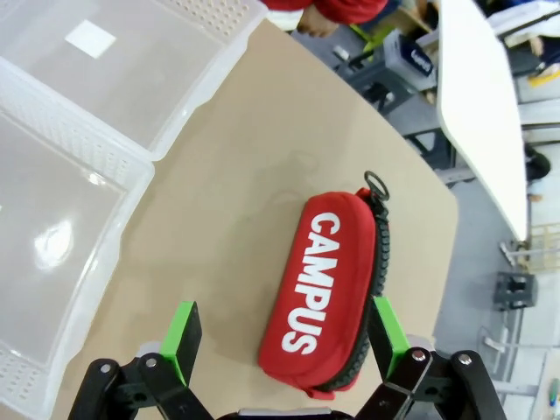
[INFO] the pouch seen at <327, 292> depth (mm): 304
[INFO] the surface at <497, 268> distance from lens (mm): 2593
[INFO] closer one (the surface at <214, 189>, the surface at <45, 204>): surface at <45, 204>
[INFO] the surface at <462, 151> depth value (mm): 637
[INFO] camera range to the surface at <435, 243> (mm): 500
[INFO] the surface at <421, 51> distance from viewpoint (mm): 1301
